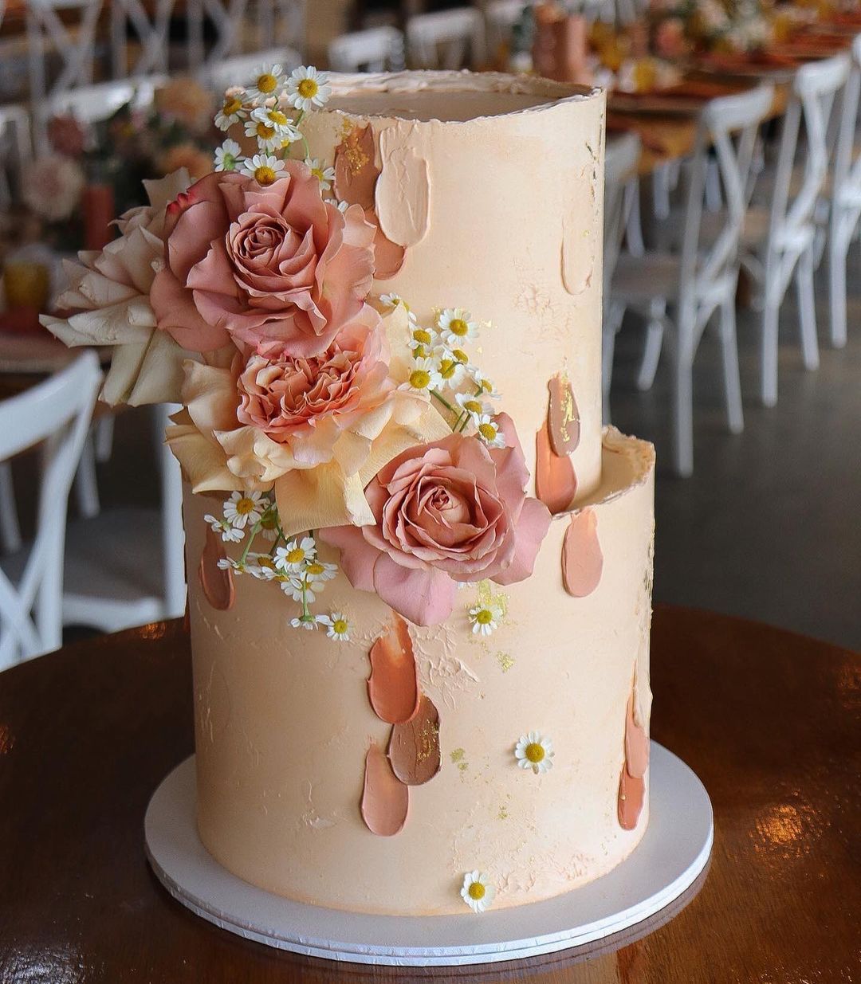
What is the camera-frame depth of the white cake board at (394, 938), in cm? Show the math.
Edge pixels: (151, 867), (712, 845)
True span across the line of sight ~ 35.1 cm
Apparent span = sqrt((712 - 151)**2 + (867 - 845)**2) = 561 px
Focal length ~ 1360 px
Distance from the camera = focal length * true span / apparent span = 1360 * 35.1 / 561 = 85.1 cm
